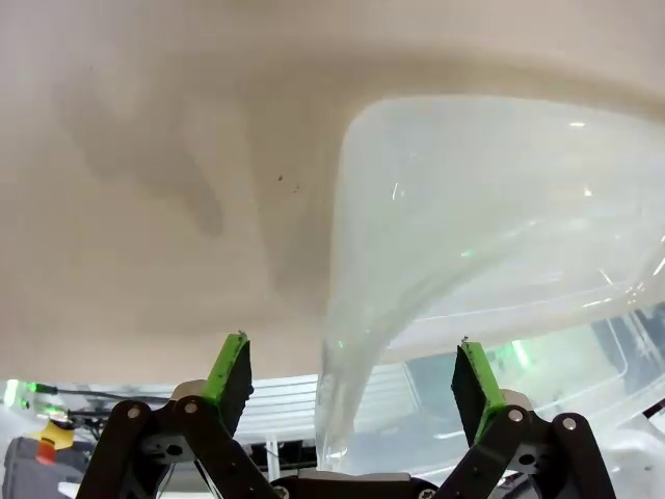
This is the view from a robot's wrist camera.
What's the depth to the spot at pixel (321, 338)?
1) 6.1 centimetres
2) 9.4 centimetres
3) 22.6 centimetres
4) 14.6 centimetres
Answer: 3) 22.6 centimetres
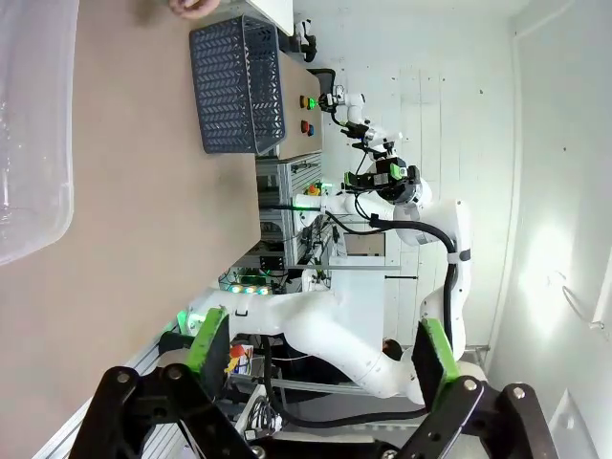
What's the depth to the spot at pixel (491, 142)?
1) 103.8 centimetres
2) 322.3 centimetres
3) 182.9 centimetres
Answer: 2) 322.3 centimetres
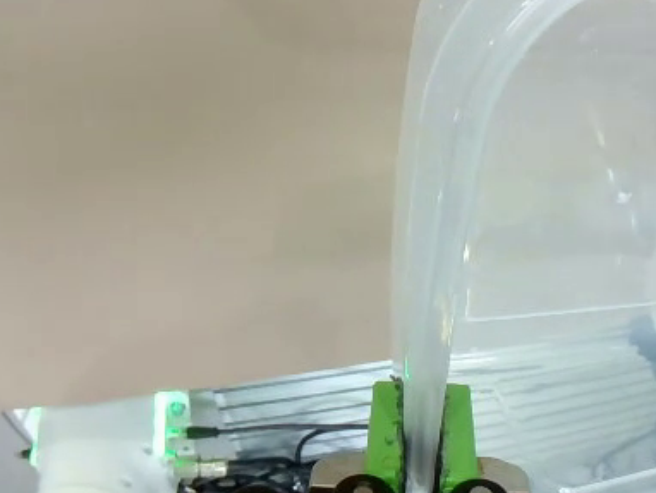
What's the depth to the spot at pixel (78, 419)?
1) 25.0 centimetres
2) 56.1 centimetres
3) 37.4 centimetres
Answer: 2) 56.1 centimetres
